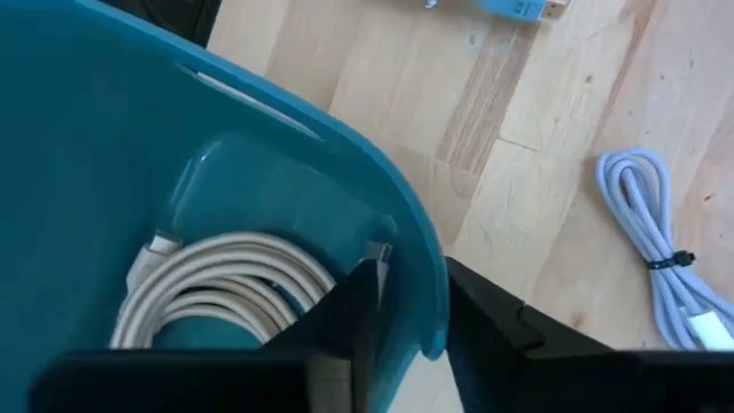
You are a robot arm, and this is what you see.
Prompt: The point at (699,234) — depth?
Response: 17.9 centimeters

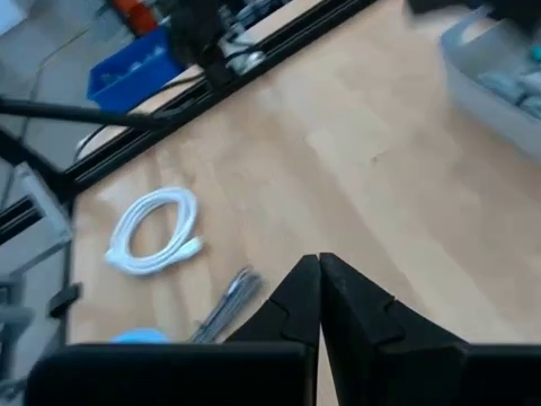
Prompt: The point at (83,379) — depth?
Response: 3.6 centimeters

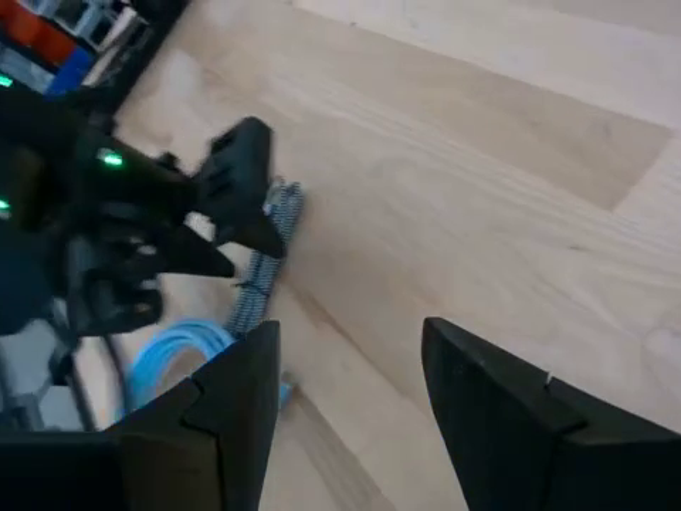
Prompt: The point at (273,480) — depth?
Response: 29.0 centimeters

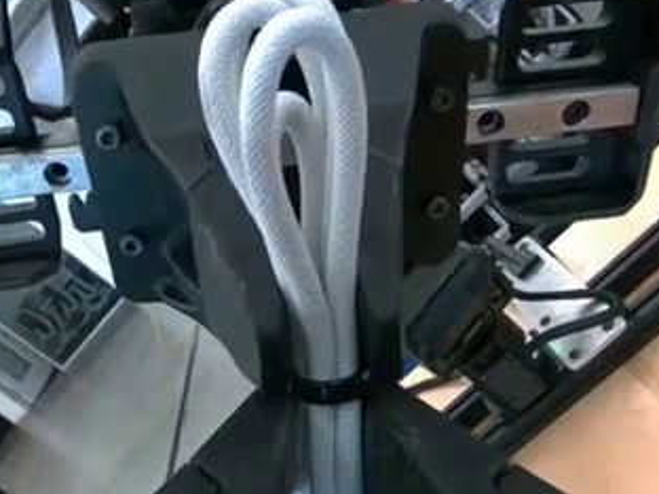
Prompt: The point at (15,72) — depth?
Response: 15.6 centimeters

